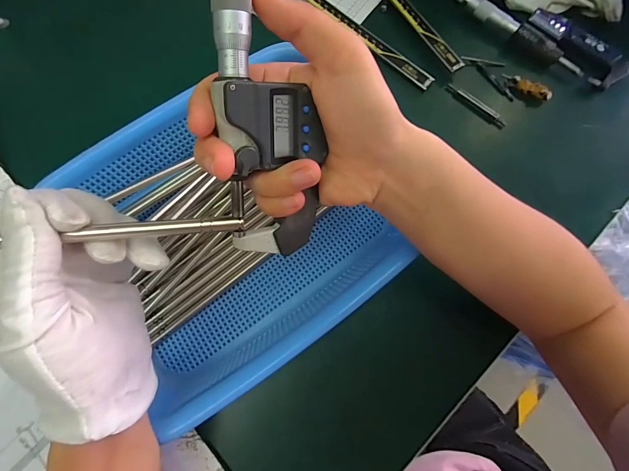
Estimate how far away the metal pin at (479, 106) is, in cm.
35.4
